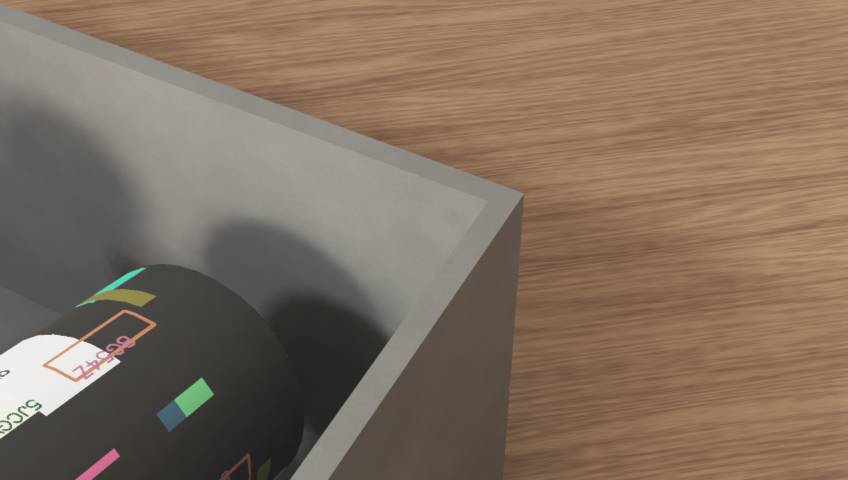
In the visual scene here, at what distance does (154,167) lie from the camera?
15.38 inches

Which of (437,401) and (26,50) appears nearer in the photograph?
(437,401)

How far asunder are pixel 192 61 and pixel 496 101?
0.559 feet

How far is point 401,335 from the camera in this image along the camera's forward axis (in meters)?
0.286

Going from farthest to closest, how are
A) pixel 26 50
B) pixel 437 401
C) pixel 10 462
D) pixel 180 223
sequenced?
1. pixel 180 223
2. pixel 26 50
3. pixel 437 401
4. pixel 10 462

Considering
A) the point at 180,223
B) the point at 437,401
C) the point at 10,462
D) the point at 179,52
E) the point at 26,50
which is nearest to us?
the point at 10,462

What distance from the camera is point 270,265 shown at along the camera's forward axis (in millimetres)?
396

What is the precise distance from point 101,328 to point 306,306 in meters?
0.098

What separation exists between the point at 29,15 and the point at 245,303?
12.8 centimetres

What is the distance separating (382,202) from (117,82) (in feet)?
0.322

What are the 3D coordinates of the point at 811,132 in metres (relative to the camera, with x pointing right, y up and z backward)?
(0.199, 0.055, -0.590)

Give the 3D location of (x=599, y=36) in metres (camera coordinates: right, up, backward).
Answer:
(0.099, 0.115, -0.647)

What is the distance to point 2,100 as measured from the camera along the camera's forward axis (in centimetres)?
41.1

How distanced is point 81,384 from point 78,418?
0.011 m

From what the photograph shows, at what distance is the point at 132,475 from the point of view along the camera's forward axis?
0.289m

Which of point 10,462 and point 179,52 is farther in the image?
point 179,52

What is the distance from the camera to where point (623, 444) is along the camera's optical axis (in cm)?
46.3

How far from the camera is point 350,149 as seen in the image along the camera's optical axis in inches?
13.11

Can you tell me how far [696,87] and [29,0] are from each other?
0.388 m

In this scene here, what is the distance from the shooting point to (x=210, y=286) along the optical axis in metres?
0.339

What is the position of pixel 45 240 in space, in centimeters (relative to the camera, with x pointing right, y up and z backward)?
(-15.4, 0.0, -46.8)

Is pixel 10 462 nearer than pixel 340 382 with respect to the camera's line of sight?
Yes

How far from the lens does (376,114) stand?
0.603 m
